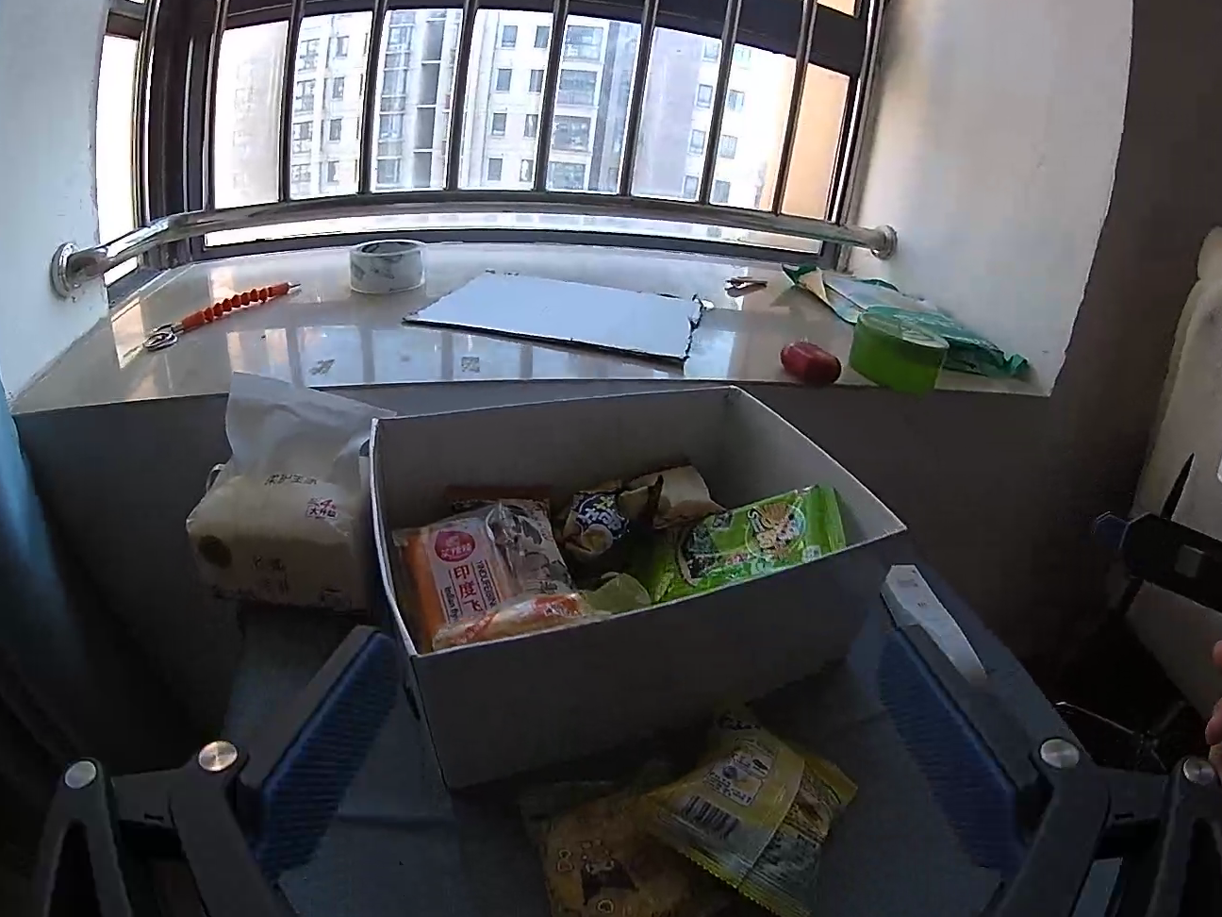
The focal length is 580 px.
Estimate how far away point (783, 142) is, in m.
0.802
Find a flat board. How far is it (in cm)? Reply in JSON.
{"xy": [560, 314], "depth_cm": 57.2}
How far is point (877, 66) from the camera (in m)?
0.824
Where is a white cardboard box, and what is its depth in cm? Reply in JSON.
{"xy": [635, 687], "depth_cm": 27.5}
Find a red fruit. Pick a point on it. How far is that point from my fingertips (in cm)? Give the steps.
Where the fingertips would meet: pixel (640, 613), depth: about 13.1 cm
Red fruit: pixel (810, 363), depth: about 50.8 cm
Forward = object depth - fingertip depth = 50.8 - 13.1 = 37.7 cm
Right of the fingertips: about 15.4 cm
Down from the fingertips: about -12.4 cm
Total distance = sqrt(forward^2 + right^2 + down^2) = sqrt(37.7^2 + 15.4^2 + (-12.4)^2) = 42.6 cm
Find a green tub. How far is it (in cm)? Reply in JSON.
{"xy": [899, 347], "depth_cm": 52.0}
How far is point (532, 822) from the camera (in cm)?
24.9
